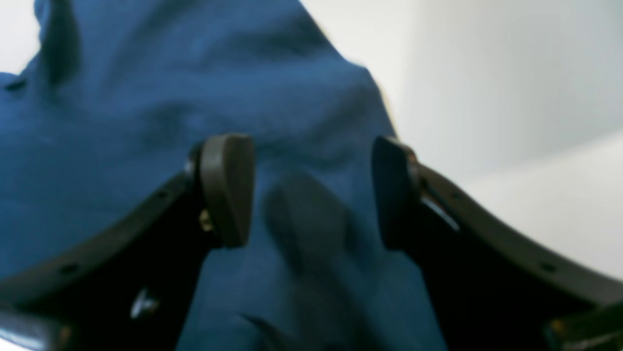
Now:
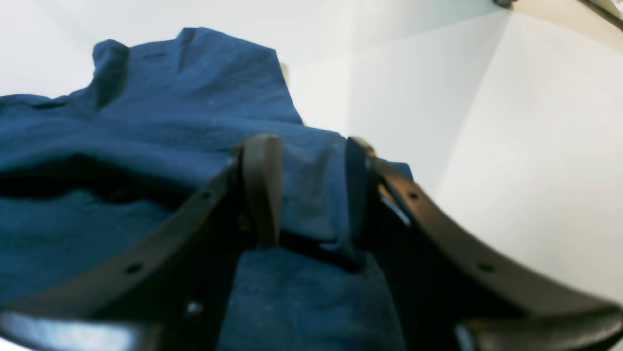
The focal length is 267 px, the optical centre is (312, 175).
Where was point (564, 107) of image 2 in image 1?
out of view
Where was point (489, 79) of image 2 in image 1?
out of view
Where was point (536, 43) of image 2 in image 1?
out of view
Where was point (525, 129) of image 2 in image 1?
out of view
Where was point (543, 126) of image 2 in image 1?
out of view
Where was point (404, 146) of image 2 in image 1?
out of view
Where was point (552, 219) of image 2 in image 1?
out of view
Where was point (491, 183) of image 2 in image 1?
out of view
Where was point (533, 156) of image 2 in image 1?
out of view
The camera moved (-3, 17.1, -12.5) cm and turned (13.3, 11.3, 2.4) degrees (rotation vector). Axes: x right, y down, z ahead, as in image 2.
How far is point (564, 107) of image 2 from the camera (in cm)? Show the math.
In image 1: out of view, so can't triangulate
Estimated depth ≈ 24.5 cm
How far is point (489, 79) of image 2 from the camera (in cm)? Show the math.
In image 1: out of view, so can't triangulate
Estimated depth ≈ 25.1 cm
